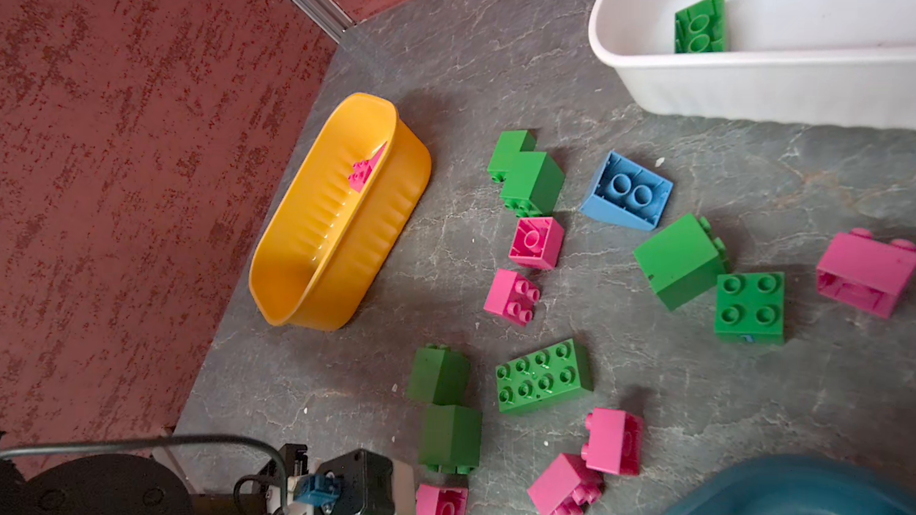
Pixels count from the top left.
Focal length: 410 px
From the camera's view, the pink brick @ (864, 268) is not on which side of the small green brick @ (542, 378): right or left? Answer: left
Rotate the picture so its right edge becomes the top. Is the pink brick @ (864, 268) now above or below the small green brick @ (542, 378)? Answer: above
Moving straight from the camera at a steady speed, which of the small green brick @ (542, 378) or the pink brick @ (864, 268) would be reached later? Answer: the small green brick
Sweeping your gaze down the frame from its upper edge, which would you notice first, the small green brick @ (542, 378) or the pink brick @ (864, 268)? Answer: the pink brick
